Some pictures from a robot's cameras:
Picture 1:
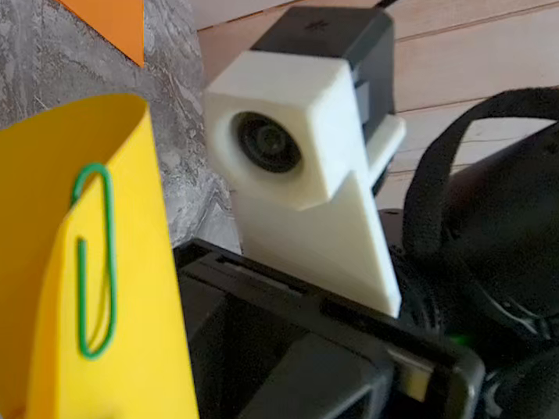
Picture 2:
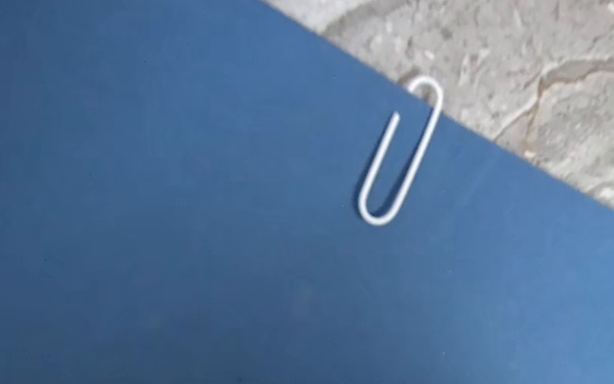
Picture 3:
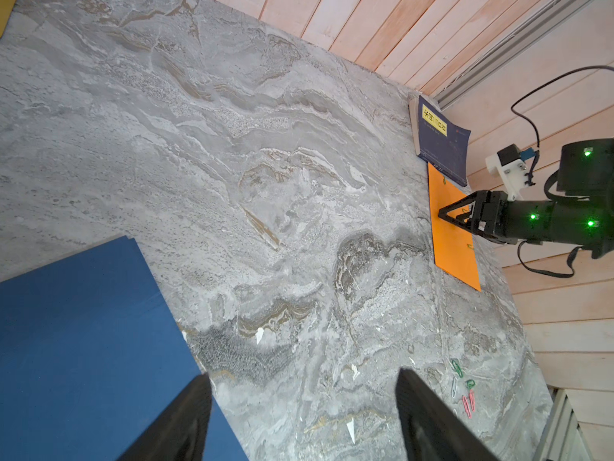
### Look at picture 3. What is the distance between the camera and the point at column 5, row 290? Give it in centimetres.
About 14.8 cm

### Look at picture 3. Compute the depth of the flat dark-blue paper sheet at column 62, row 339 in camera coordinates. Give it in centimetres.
About 15.5 cm

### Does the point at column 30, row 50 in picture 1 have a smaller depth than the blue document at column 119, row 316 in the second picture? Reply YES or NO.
NO

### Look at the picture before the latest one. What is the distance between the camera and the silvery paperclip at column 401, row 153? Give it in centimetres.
About 10.0 cm

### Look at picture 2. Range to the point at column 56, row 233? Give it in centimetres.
About 9.7 cm

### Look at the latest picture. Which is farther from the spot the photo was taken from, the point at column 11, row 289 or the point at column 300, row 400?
The point at column 300, row 400

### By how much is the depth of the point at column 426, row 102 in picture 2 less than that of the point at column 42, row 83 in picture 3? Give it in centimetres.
9.1 cm

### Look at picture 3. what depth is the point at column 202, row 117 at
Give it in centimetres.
About 26.1 cm

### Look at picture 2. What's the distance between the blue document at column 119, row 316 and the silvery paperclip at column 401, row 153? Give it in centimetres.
About 5.7 cm

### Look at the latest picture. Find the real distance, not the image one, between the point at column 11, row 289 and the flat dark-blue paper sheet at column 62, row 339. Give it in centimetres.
About 3.9 cm

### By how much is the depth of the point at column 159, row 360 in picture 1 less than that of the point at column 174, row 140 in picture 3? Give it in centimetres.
13.0 cm

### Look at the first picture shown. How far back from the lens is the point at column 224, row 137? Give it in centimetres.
About 14.1 cm

